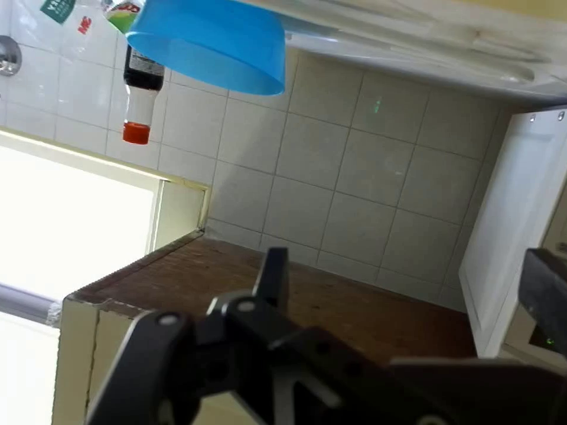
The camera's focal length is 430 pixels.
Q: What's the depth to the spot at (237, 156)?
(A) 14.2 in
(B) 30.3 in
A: (B) 30.3 in
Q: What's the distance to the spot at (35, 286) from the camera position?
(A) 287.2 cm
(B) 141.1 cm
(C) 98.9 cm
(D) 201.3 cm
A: (C) 98.9 cm
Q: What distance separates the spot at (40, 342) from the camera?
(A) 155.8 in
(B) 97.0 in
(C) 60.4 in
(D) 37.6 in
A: (D) 37.6 in
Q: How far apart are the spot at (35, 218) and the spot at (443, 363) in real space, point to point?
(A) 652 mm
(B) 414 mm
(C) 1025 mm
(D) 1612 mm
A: (C) 1025 mm
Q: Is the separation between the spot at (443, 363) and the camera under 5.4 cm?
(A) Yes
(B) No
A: (B) No
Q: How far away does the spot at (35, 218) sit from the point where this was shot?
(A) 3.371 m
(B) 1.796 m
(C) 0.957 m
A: (C) 0.957 m
